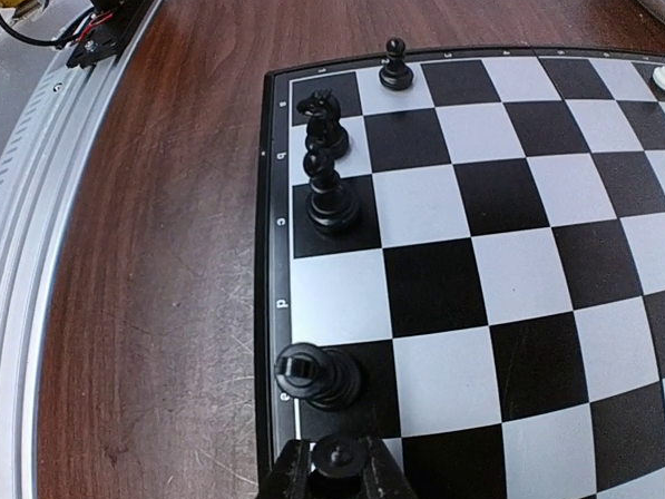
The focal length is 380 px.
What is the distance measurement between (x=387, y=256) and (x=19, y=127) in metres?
0.34

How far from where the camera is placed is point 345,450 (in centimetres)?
7.9

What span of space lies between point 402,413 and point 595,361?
6.7 cm

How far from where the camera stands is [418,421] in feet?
0.34

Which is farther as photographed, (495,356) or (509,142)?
(509,142)

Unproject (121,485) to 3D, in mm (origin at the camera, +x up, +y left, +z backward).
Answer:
(-101, 91, -123)

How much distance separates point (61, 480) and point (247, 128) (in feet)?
0.67

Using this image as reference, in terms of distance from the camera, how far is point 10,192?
0.691 feet

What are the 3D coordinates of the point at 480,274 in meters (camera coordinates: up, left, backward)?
(-0.008, -0.050, -0.120)

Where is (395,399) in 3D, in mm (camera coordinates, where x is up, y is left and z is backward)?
(-46, -20, -109)

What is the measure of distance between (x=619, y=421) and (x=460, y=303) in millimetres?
71

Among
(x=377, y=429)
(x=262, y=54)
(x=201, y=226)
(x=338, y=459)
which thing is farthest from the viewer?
(x=262, y=54)

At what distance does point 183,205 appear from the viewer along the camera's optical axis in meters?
0.17

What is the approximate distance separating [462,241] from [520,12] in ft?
0.62

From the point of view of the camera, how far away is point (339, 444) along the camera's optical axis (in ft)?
0.26

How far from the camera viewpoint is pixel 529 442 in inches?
3.76

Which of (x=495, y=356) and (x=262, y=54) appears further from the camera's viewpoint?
(x=262, y=54)

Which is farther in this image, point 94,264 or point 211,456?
point 94,264

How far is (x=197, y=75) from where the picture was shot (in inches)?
8.53

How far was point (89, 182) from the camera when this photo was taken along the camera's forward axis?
19.6 cm

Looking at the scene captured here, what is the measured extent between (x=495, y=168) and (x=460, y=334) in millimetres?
66

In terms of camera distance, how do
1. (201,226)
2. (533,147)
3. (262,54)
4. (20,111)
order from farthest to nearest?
(20,111) > (262,54) > (201,226) > (533,147)

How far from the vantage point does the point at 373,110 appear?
0.512 ft
